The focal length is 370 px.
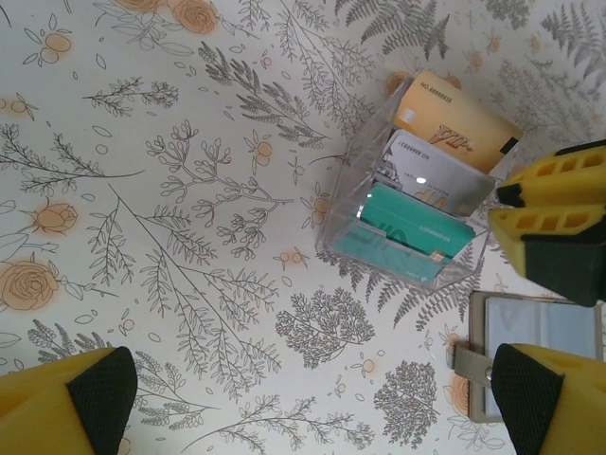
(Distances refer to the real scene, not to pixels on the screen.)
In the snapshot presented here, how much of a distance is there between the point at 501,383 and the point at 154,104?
0.782 feet

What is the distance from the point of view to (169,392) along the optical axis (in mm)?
218

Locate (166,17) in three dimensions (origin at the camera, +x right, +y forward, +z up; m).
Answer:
(-0.095, 0.247, 0.142)

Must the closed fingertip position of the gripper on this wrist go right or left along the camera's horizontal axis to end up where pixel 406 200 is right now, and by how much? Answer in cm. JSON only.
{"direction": "right", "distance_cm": 6.4}

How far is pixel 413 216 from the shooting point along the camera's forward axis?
0.814 feet

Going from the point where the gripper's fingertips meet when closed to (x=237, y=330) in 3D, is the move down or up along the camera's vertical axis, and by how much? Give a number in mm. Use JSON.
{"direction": "down", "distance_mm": 32}

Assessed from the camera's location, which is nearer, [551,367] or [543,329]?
[551,367]

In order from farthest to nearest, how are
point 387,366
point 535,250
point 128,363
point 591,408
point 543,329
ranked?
point 543,329, point 387,366, point 535,250, point 128,363, point 591,408

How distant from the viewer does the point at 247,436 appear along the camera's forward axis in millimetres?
231

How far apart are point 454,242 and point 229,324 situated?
0.544 ft

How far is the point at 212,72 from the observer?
254mm

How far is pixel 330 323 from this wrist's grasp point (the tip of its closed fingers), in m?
0.172

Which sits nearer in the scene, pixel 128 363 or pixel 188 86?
pixel 128 363

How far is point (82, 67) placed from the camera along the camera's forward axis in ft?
0.734

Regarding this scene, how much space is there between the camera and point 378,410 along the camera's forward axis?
0.267 metres

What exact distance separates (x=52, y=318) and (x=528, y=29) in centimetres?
49.4

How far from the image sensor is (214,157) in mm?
247

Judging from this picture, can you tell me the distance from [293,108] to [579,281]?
0.681 ft

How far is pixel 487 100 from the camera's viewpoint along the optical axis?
35.0cm

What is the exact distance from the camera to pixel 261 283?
247mm

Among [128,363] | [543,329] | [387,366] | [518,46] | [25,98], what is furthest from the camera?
[518,46]

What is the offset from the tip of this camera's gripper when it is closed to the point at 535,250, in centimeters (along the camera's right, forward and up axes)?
(11.7, 9.6, 2.3)

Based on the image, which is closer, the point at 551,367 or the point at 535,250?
the point at 551,367

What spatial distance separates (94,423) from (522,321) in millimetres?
339

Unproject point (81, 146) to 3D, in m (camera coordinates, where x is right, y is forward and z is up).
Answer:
(-0.134, 0.218, 0.049)

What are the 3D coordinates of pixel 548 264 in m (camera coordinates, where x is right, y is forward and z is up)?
(0.127, 0.191, -0.019)

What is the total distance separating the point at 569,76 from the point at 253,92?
1.195ft
